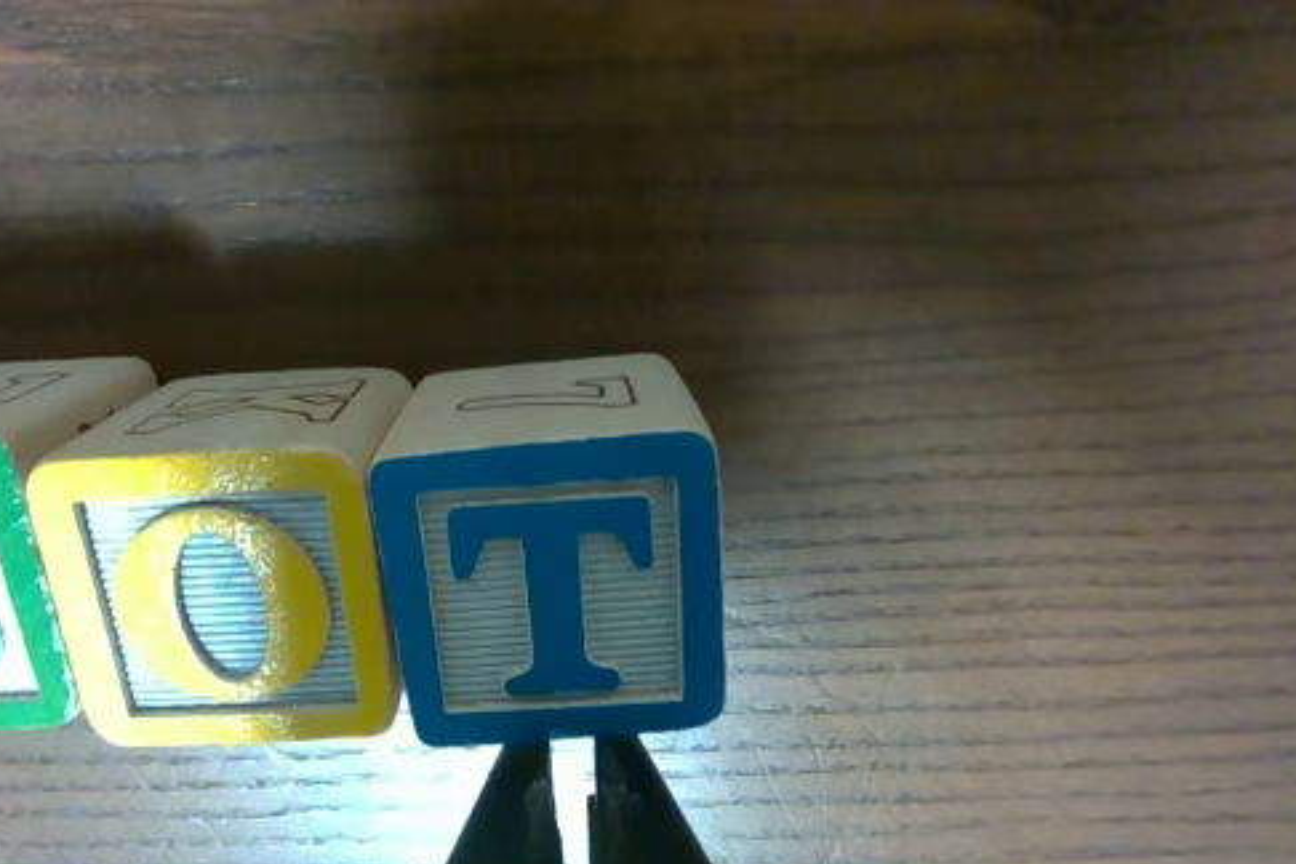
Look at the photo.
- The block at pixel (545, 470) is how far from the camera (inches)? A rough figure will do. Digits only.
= 3
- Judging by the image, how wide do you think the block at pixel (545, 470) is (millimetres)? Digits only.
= 29
